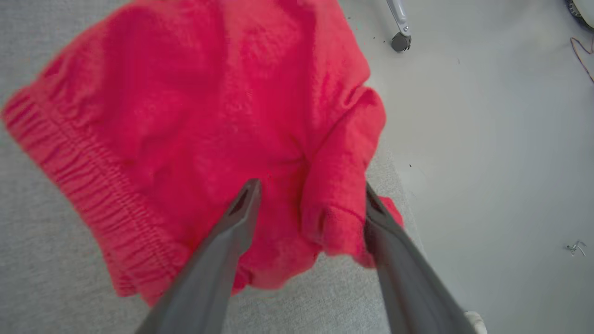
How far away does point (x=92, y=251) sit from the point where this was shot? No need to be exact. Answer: 11 cm
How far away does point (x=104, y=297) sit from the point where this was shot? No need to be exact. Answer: 11 cm
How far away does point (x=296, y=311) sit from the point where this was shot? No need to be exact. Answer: 15 cm
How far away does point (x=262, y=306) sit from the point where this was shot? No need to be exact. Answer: 14 cm
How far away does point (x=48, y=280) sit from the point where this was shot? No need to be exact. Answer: 10 cm
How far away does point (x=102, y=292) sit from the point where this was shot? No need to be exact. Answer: 11 cm
